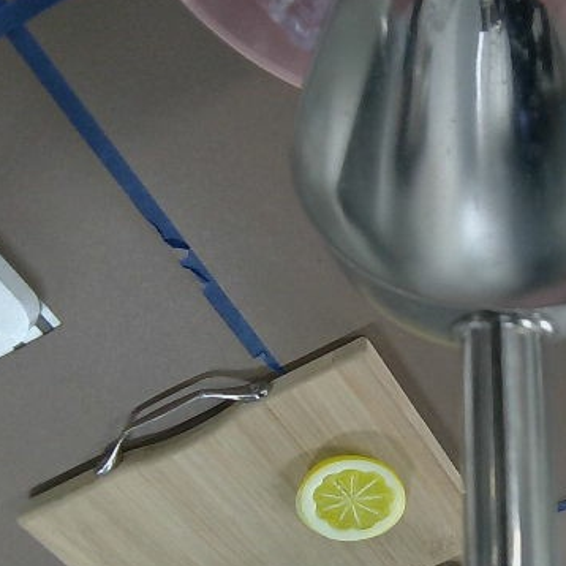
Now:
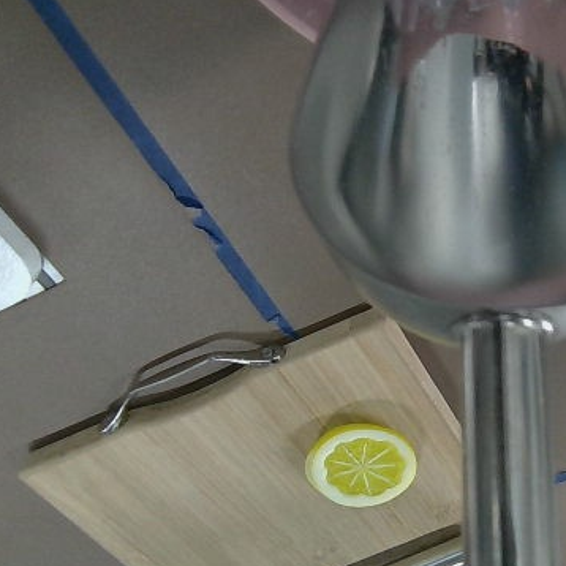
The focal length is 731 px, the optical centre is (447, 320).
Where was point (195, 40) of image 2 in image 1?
[177, 92]
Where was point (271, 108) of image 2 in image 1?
[249, 151]
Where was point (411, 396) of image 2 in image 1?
[396, 426]
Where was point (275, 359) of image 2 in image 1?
[263, 394]
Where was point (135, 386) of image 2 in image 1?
[128, 426]
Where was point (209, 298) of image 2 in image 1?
[198, 336]
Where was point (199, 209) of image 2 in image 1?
[186, 250]
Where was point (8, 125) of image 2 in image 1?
[8, 178]
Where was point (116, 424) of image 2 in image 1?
[111, 465]
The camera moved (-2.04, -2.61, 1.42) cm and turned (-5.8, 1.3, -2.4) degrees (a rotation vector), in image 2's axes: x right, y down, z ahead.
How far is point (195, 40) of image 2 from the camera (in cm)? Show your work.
Match in image 1: (177, 92)
Lens distortion: small
Corrected for the turn = (177, 92) rotated by (5.8, -1.3, 2.4) degrees = (159, -7)
Parallax in y = -7 − 40 = -47 px
Pixels from centre = -7 − 320 = -327 px
Depth = (focal length × move down − pixels from centre × move ahead) / parallax = (731 × (-2.61) − (-327) × 1.42) / (-47) = (-1907.91 − (-464.34)) / (-47) = -1443.57 / (-47) = 30.7 cm
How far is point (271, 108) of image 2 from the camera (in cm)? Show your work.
Match in image 1: (249, 151)
Lens distortion: small
Corrected for the turn = (249, 151) rotated by (5.8, -1.3, 2.4) degrees = (234, 61)
Parallax in y = 61 − 108 = -47 px
Pixels from centre = 61 − 320 = -259 px
Depth = (focal length × move down − pixels from centre × move ahead) / parallax = (731 × (-2.61) − (-259) × 1.42) / (-47) = (-1907.91 − (-367.78)) / (-47) = -1540.13 / (-47) = 32.8 cm
